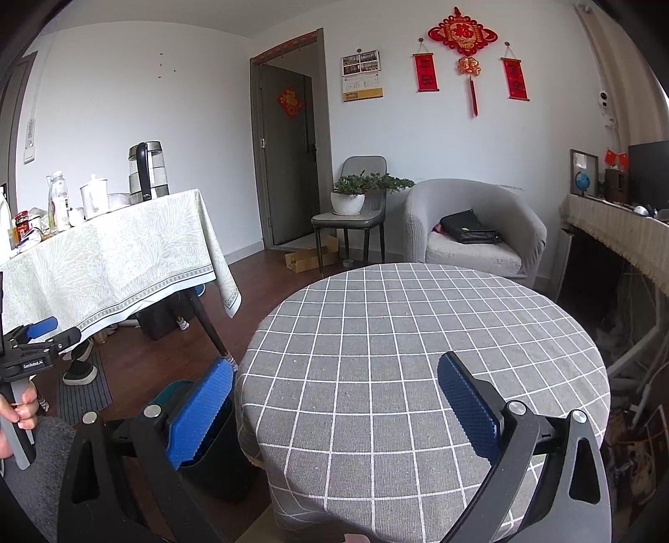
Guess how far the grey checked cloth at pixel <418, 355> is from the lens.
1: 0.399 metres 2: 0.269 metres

2

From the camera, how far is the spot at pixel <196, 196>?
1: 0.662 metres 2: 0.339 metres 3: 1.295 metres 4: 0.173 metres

1

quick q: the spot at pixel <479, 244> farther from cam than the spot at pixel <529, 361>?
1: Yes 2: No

1

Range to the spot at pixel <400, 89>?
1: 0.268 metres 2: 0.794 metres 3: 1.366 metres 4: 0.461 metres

3

